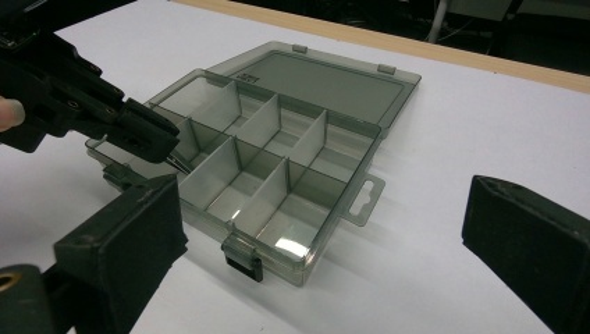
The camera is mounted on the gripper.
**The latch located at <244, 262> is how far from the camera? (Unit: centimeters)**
Close to 18.1 cm.

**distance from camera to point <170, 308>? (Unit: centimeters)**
18.8 cm, roughly.

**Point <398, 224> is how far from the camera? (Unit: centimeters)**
The camera is 22.3 cm from point <398, 224>.

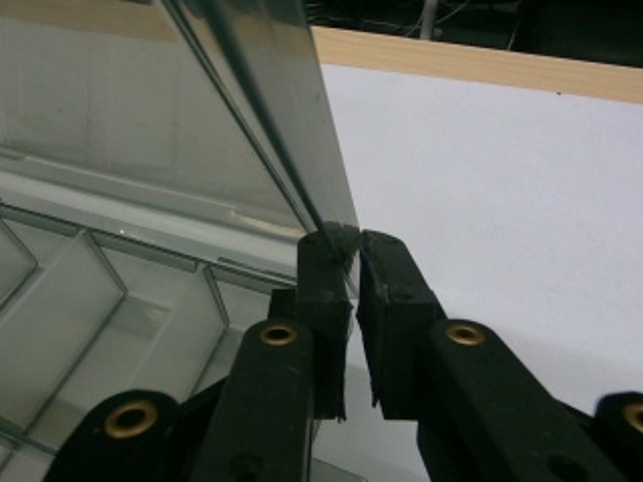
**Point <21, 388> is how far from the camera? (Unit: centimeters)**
Close to 14.1 cm.

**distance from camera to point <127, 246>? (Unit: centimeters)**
15.0 cm, roughly.

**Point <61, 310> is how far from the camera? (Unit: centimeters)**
The camera is 15.0 cm from point <61, 310>.

